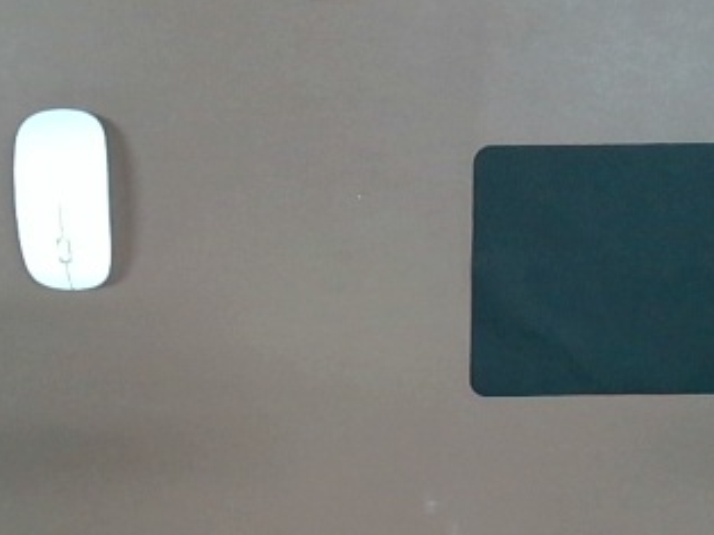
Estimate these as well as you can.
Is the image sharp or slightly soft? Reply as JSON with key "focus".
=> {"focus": "slightly soft"}
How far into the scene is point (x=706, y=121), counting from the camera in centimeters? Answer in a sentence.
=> Point (x=706, y=121) sits 56.3 centimeters from the camera.
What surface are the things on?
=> A plain brownish-grey surface
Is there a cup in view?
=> No, there is no cup in view.
